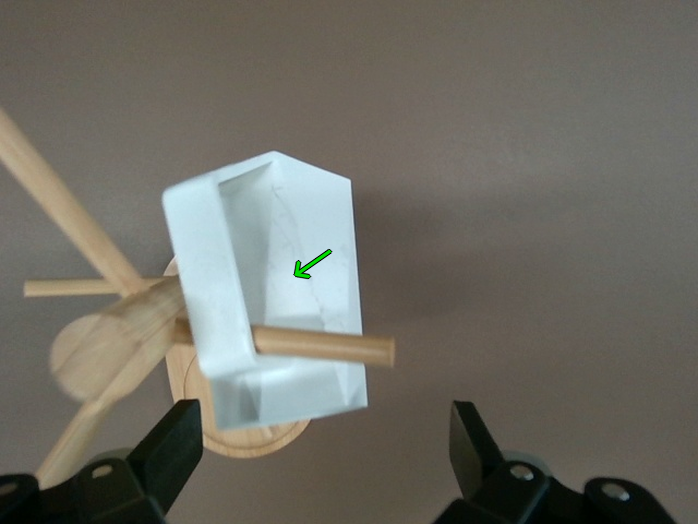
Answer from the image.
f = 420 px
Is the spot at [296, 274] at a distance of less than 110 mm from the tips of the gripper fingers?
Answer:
yes
